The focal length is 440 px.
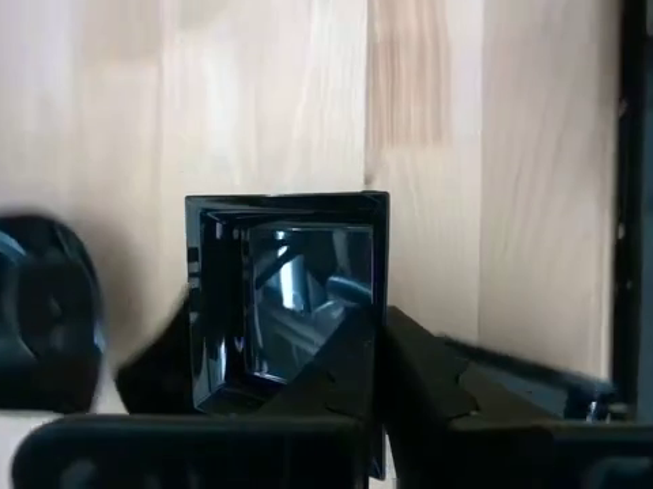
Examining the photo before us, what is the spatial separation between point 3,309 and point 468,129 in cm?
21.0

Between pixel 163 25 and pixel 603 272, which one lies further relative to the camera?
pixel 163 25

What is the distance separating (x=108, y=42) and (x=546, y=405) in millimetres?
246

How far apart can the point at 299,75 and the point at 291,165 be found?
3.9 centimetres

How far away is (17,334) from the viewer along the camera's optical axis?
184mm

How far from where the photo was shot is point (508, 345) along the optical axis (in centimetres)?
17.8

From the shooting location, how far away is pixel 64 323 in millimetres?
189

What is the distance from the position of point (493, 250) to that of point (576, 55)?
0.08 m

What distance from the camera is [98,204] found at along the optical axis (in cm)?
20.6

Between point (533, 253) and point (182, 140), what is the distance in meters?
0.16

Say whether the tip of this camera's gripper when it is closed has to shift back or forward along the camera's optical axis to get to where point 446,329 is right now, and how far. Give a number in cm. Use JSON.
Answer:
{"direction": "forward", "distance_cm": 7.2}

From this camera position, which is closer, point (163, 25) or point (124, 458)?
point (124, 458)

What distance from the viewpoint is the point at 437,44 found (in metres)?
0.18

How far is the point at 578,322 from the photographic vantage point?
174 mm

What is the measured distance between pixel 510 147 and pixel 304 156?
0.09 meters

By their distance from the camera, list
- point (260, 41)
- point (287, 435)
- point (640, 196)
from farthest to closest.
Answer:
point (260, 41)
point (640, 196)
point (287, 435)

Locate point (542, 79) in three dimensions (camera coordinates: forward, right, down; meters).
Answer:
(0.177, 0.086, -0.066)

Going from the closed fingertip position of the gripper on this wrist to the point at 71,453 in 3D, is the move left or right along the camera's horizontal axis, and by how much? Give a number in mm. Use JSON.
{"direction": "left", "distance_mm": 28}

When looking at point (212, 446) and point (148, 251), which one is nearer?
point (212, 446)

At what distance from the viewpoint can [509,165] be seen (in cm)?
17.8

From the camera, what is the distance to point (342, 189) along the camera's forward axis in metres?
0.19

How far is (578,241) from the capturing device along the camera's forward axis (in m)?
0.17

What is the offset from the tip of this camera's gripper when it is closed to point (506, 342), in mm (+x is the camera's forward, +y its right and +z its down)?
(68, 65, 20)

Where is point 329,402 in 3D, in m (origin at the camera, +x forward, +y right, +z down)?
(0.060, 0.000, 0.022)

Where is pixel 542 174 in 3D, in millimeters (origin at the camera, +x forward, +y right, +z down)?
(176, 86, -28)

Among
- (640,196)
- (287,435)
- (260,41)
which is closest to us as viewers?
(287,435)

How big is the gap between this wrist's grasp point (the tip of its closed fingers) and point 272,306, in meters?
0.03
